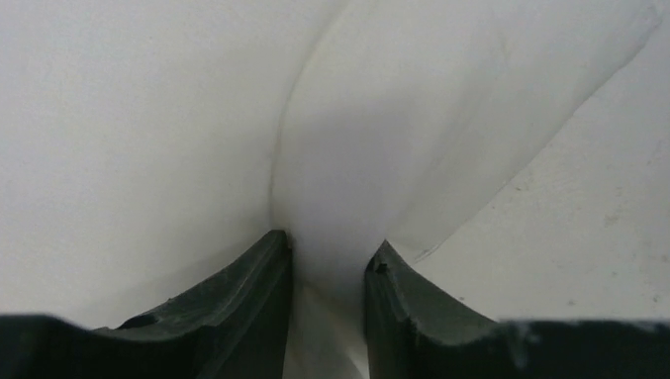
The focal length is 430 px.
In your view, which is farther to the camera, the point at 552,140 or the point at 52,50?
the point at 552,140

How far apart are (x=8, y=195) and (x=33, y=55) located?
0.10 meters

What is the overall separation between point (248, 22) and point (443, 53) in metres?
0.14

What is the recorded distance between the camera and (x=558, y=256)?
13.41 inches

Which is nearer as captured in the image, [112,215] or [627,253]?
[112,215]

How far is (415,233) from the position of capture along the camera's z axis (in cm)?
32.5

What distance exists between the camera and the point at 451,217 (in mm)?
329

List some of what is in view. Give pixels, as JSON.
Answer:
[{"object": "pillow", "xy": [320, 146]}]

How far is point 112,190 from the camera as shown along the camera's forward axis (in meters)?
0.30

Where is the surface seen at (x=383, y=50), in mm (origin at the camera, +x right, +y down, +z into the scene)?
(35, -100, 308)

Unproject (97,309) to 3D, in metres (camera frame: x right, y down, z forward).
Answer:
(-0.168, 0.085, 0.302)

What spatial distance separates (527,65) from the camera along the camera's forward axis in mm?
323

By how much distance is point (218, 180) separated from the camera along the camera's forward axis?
1.004 feet

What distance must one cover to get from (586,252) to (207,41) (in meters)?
0.34

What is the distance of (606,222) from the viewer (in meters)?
0.34

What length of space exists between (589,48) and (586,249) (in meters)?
0.16

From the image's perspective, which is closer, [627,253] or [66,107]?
[66,107]

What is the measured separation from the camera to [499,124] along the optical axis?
1.071ft
